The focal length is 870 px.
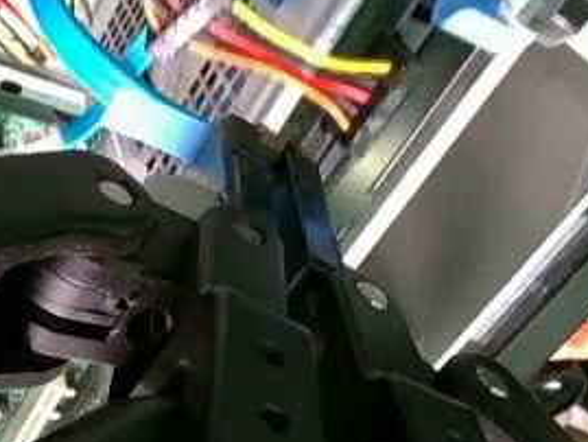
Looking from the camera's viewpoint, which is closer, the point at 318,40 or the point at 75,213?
the point at 75,213

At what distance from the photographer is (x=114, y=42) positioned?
0.957 ft

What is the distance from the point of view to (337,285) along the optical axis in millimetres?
128

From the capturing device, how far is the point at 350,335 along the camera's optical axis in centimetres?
11.7

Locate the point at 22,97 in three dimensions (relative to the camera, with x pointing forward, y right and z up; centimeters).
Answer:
(32.5, -10.5, 4.8)

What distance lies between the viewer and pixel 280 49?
0.178m

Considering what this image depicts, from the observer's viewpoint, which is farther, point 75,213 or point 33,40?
point 33,40

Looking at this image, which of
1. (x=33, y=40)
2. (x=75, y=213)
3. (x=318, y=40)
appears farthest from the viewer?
(x=33, y=40)

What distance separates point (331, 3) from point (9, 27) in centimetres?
9.6

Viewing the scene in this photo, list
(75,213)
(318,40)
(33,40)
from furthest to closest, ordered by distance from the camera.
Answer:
1. (33,40)
2. (318,40)
3. (75,213)

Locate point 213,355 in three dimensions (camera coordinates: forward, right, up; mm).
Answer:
(89, -8, -14)

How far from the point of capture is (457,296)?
0.889 ft

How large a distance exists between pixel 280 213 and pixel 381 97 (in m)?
0.052

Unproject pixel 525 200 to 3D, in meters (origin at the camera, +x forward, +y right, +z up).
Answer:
(0.260, 0.066, 0.006)

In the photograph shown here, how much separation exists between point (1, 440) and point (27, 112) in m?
0.188

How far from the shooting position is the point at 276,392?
0.088 meters

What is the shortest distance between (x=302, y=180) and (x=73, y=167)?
0.050 m

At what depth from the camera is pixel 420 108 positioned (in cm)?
20.3

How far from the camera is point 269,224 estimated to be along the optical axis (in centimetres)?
13.1

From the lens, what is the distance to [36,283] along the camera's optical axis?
105mm

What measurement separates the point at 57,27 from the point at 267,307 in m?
0.073

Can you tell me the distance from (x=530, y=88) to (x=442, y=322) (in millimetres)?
75
